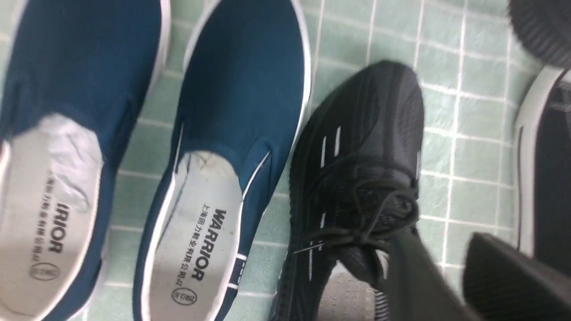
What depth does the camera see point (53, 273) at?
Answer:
25.8 cm
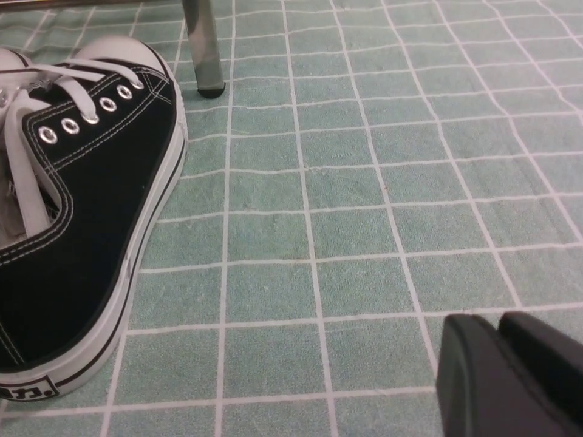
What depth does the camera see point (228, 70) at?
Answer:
45.6 cm
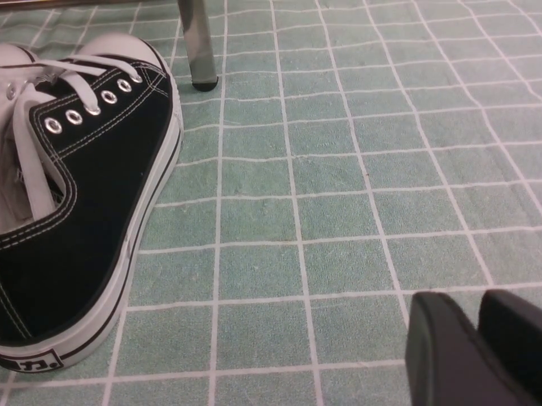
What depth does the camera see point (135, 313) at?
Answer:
26.4 cm
